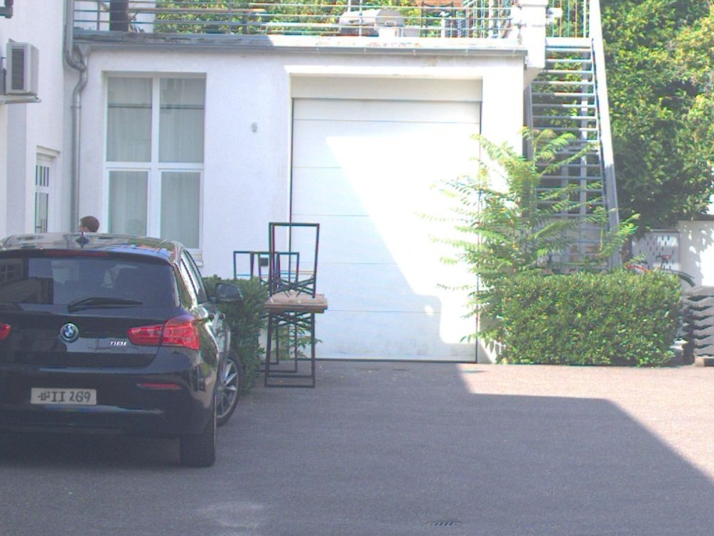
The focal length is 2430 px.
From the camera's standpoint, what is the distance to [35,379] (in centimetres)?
1478

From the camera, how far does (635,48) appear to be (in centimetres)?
4125

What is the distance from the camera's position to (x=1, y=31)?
2481cm

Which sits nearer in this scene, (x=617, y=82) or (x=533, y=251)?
(x=533, y=251)

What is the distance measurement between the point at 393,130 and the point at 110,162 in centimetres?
366

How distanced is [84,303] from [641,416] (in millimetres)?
6616

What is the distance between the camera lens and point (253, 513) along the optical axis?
43.6 feet

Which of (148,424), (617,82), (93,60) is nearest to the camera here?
(148,424)

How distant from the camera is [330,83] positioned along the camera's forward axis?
1234 inches

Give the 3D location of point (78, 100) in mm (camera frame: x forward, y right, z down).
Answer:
(29905, -3405, -2039)

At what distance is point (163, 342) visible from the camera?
14.9 m

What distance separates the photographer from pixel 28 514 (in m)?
12.6

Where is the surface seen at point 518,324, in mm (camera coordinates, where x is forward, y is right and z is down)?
(30555, 2035, 704)

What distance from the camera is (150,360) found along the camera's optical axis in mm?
14775

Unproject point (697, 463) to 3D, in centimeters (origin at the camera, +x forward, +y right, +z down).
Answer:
(1615, 226, 129)

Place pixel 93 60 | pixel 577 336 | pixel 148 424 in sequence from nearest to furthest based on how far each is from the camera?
pixel 148 424 → pixel 577 336 → pixel 93 60

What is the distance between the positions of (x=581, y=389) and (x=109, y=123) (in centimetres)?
985

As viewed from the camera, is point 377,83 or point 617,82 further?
point 617,82

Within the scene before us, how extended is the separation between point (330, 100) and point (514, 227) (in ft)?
10.1

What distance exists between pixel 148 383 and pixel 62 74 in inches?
566

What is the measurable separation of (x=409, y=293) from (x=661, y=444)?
46.4 ft

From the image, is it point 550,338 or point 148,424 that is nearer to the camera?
point 148,424

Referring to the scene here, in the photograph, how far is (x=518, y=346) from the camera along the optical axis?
101 ft
